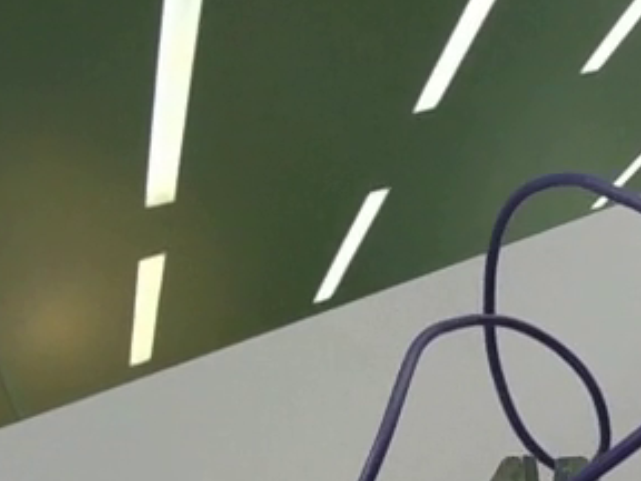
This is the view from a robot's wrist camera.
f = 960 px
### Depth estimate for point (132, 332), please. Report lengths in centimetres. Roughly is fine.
About 259 centimetres.

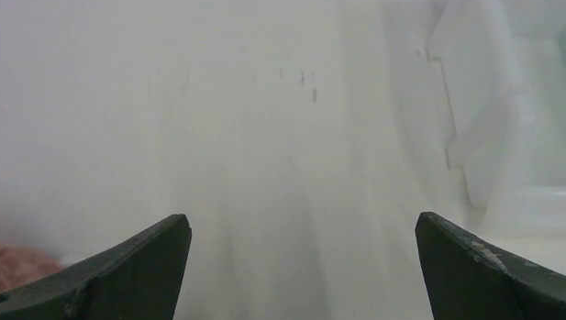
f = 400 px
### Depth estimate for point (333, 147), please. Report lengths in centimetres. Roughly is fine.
About 26 centimetres.

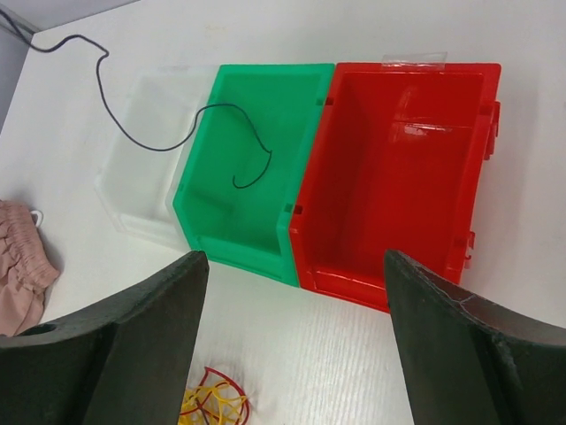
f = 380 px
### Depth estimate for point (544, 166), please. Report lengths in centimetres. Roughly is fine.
About 29 centimetres.

